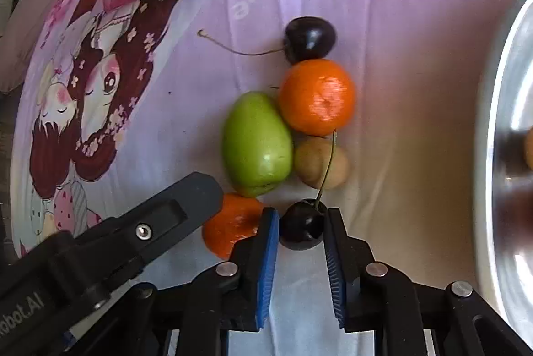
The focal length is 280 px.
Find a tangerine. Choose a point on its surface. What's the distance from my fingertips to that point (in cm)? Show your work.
Where the fingertips would meet: pixel (299, 219), depth ≈ 12.9 cm
Tangerine: pixel (316, 98), depth ≈ 12.5 cm
Ahead = object depth - fingertip depth = 12.5 - 12.9 = -0.4 cm
Right of the fingertips ≈ 0.7 cm
Down from the fingertips ≈ -5.6 cm
Straight-line distance = √(ahead² + right² + down²) = √((-0.4)² + 0.7² + (-5.6)²) = 5.7 cm
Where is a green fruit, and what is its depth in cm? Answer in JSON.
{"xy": [255, 138], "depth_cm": 12.6}
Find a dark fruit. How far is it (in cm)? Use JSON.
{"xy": [309, 36], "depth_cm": 13.4}
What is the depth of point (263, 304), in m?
0.073
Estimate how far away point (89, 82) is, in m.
0.235
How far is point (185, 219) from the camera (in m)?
0.096
